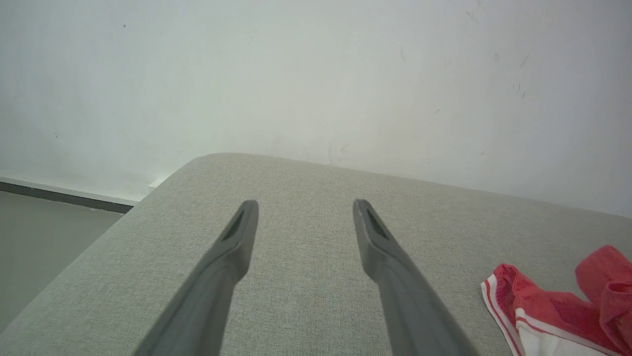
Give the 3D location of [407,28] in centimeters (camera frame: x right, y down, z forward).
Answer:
(19.8, -30.2, 50.9)

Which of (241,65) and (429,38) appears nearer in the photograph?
(429,38)

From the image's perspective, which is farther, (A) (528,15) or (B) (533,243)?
(A) (528,15)

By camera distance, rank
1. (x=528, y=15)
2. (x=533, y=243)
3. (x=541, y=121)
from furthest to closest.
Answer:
(x=541, y=121) > (x=528, y=15) > (x=533, y=243)

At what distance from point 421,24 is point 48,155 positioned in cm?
118.8

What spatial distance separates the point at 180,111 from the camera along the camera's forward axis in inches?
26.07

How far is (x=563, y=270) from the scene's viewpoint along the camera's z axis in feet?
0.97

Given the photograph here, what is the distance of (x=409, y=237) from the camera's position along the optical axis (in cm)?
31.6

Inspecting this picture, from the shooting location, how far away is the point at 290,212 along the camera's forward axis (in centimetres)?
34.1

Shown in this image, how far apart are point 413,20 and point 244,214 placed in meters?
0.58

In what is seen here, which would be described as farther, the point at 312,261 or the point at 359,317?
the point at 312,261

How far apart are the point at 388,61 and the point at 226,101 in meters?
0.41

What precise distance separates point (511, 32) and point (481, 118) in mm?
188

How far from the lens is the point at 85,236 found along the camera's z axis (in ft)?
2.63

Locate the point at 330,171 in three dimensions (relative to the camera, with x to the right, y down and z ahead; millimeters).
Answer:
(32, 0, 484)

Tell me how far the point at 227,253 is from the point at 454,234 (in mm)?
346

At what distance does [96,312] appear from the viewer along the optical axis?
21.6 centimetres

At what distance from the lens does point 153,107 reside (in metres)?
0.66

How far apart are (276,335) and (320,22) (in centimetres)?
56.1

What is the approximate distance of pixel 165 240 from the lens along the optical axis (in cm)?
28.9

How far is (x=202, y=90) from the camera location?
62.5cm

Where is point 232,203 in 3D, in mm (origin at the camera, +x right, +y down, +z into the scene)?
(-119, 48, 355)

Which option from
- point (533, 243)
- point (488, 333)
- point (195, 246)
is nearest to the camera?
point (488, 333)
